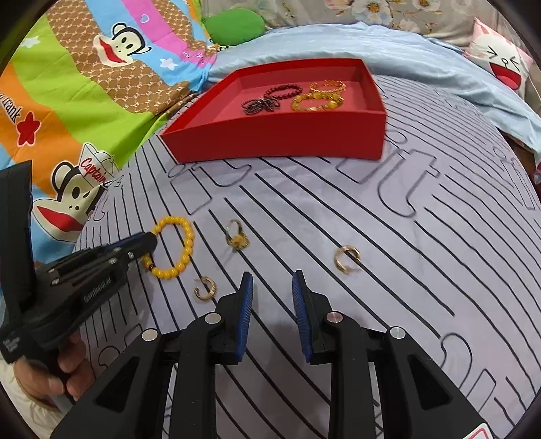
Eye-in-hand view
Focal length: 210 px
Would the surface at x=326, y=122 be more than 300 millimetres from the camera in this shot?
No.
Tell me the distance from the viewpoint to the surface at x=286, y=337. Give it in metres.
0.116 metres.
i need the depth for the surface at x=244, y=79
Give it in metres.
0.336 metres.
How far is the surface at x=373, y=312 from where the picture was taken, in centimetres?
11.0 centimetres.
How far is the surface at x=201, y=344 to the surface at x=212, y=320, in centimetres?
1.4 centimetres.
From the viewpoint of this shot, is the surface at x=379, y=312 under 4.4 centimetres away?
No.
